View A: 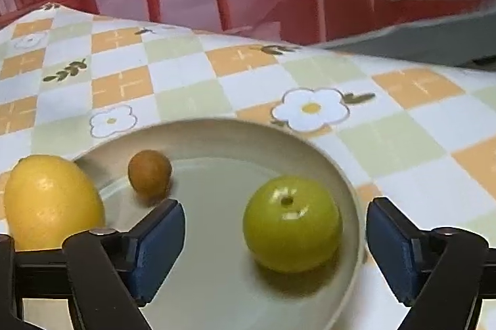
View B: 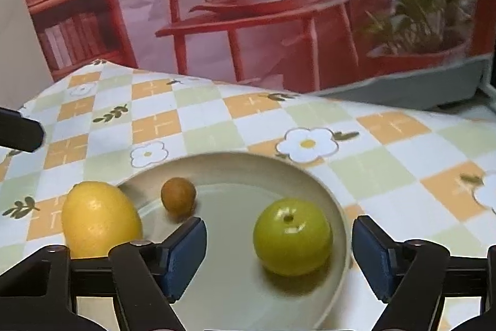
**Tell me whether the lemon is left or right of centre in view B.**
Left

